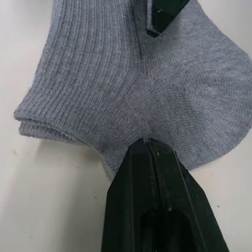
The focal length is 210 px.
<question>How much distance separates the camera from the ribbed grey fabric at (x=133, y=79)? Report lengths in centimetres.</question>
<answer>9.7 centimetres.</answer>
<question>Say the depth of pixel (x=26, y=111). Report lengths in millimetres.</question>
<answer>79 millimetres.</answer>
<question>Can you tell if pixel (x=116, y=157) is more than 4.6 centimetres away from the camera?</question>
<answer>Yes.</answer>
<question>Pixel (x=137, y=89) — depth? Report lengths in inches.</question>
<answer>3.8 inches.</answer>
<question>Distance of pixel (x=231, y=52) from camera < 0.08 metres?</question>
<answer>No.</answer>
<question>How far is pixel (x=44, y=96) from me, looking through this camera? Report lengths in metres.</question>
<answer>0.083 metres.</answer>
